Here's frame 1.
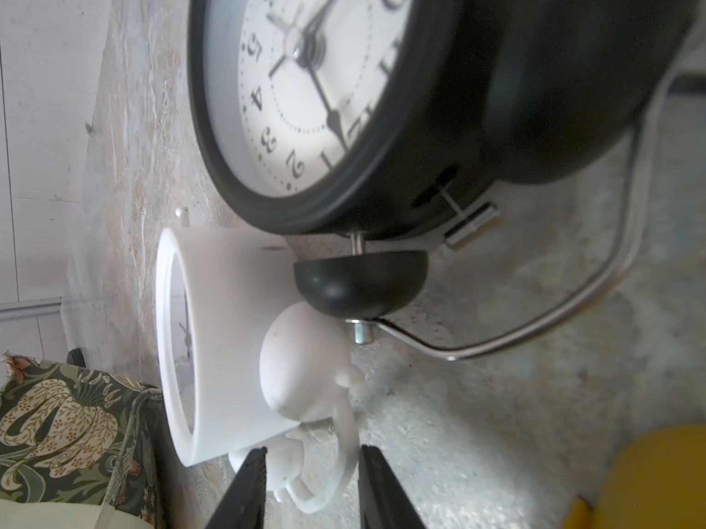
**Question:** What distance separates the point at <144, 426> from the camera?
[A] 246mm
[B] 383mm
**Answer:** A

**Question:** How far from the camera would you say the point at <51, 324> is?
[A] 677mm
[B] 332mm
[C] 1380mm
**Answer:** A

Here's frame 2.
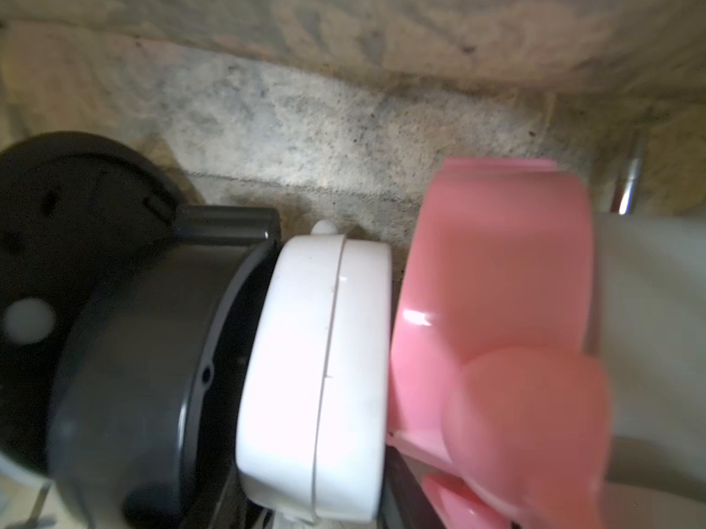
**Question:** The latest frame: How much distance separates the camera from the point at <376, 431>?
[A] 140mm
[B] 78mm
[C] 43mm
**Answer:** B

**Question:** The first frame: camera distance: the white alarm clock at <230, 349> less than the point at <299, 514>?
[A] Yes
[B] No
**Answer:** A

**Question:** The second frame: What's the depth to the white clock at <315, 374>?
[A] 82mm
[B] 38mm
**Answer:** A

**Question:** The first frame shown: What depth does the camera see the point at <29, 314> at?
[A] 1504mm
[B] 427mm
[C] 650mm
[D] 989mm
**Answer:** C

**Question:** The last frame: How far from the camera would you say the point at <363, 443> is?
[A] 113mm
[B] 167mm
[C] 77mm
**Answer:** C

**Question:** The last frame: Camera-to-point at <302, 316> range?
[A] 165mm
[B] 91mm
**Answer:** B

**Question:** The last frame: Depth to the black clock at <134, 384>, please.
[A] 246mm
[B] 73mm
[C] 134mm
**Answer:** B

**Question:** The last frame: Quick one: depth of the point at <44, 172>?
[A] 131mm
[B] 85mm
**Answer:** B

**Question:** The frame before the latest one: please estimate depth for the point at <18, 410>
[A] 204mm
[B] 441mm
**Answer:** A

